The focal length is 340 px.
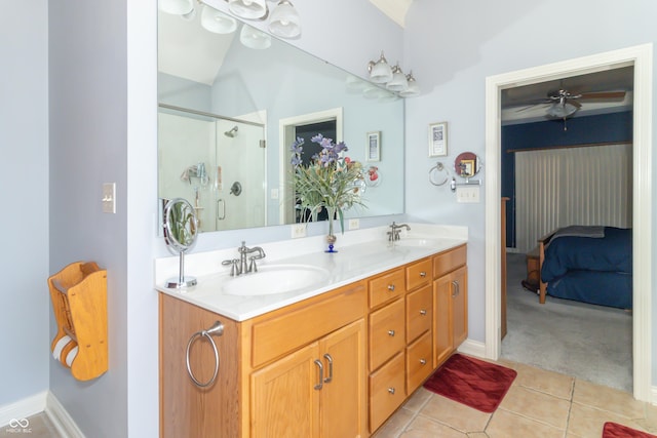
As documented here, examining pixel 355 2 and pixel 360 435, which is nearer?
pixel 360 435

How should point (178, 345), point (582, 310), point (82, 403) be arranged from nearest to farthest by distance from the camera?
point (178, 345)
point (82, 403)
point (582, 310)

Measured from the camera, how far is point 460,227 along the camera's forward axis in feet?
8.64

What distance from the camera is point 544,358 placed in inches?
99.2

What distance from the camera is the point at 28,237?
72.7 inches

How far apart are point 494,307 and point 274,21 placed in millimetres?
2334

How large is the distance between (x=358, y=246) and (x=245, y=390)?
138 centimetres

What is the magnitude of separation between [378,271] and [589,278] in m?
3.19

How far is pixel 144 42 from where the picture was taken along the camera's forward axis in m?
1.33

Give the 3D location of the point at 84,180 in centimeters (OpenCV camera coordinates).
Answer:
(-111, -18, 157)

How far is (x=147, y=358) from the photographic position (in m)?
1.35

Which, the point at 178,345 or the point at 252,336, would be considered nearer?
the point at 252,336

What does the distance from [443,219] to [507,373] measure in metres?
1.16

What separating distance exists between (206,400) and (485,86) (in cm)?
257

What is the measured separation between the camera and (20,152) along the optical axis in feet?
5.90

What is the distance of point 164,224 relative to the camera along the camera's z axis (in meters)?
1.31

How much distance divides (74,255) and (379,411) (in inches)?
64.5

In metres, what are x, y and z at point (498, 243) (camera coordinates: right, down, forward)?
(1.23, 0.18, 2.51)

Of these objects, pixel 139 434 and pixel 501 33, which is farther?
pixel 501 33

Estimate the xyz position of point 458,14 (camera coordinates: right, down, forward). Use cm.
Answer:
(99, -155, 262)

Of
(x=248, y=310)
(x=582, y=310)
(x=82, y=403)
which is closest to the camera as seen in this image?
(x=248, y=310)

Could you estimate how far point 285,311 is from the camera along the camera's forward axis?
3.77 feet

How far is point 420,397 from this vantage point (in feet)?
6.75
